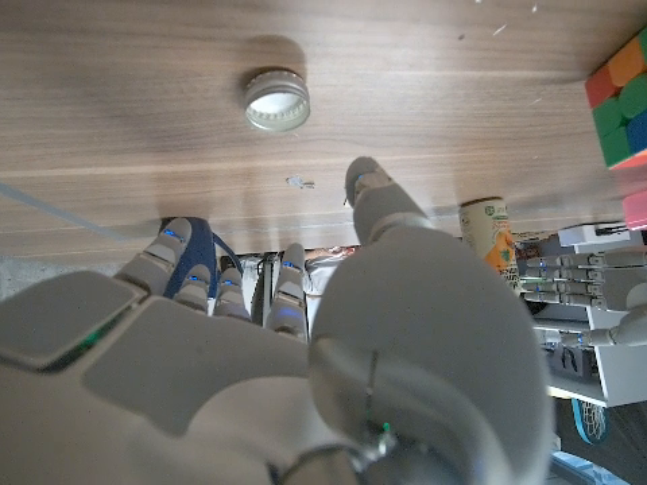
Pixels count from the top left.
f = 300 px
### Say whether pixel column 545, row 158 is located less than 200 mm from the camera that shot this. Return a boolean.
false

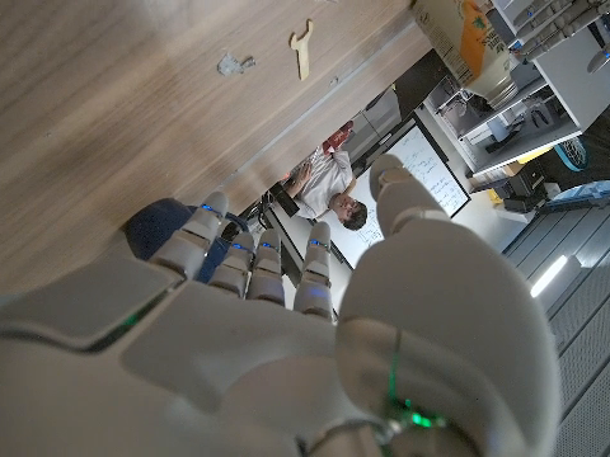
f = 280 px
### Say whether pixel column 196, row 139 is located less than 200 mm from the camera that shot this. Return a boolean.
false

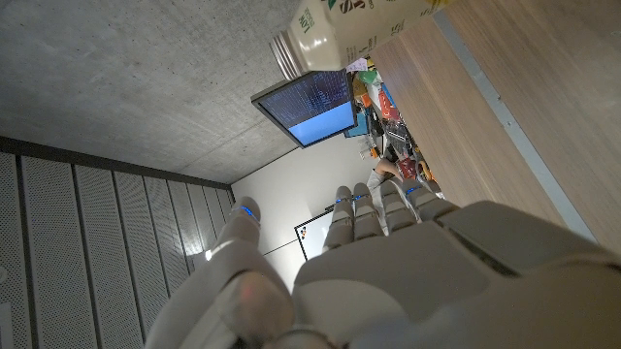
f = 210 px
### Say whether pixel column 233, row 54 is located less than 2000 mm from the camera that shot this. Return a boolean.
true

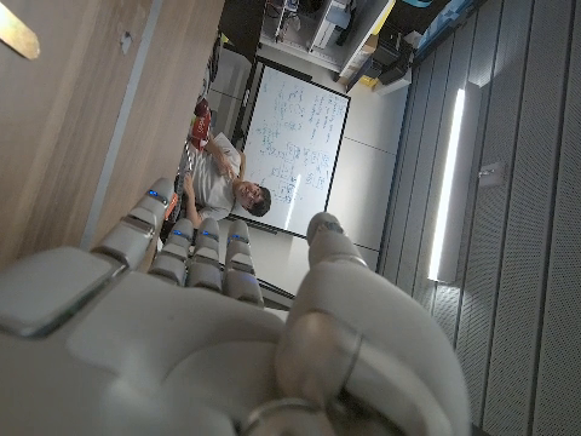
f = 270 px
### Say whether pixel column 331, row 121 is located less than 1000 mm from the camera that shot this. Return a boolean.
false

